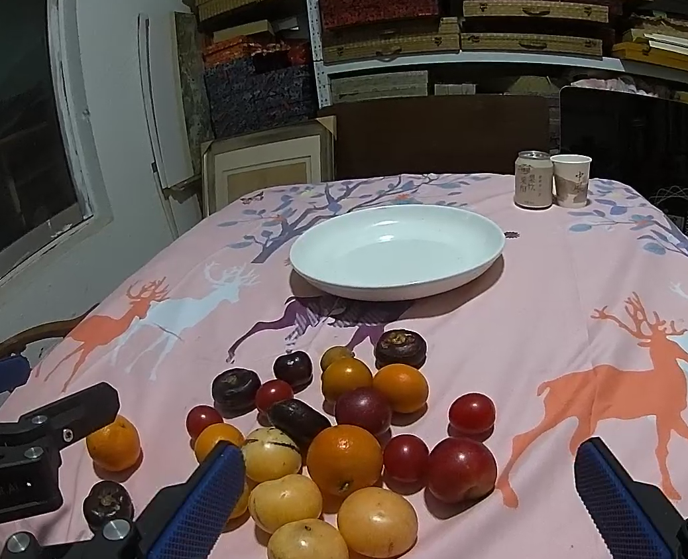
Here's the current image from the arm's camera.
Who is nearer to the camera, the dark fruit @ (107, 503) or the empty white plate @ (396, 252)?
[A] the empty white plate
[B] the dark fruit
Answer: B
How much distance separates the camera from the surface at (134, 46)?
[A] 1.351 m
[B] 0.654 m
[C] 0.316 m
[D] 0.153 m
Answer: A
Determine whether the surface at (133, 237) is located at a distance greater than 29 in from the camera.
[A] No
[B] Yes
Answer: B
